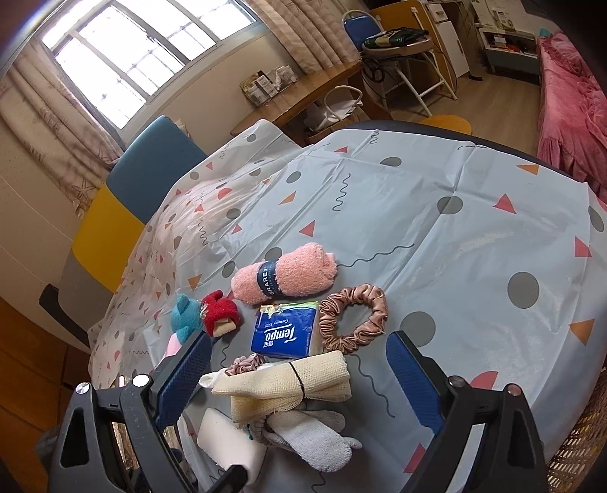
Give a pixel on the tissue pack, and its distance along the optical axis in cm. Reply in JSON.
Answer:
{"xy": [284, 333], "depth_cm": 20.7}

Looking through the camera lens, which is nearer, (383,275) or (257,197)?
(383,275)

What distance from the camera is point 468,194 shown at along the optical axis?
190mm

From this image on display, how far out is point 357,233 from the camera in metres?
0.256

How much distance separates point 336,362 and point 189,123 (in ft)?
4.058

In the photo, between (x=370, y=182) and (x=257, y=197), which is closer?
(x=370, y=182)

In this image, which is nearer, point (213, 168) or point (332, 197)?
point (332, 197)

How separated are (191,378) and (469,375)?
178 mm

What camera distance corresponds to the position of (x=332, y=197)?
313mm

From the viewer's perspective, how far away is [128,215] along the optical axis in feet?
2.465

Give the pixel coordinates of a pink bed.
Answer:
(568, 113)

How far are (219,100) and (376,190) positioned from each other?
1120 mm

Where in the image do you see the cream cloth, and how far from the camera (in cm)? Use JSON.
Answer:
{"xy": [288, 383], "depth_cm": 15.1}

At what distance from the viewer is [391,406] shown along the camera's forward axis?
0.144 metres

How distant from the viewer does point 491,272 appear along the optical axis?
0.145 m

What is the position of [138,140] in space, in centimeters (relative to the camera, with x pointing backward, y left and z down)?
(-68.5, 65.4, -50.7)

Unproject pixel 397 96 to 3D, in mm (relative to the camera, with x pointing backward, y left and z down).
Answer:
(-1214, -696, -1190)

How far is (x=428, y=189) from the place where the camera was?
8.83 inches

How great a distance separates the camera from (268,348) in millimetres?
210

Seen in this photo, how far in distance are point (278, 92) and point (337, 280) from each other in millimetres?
1164
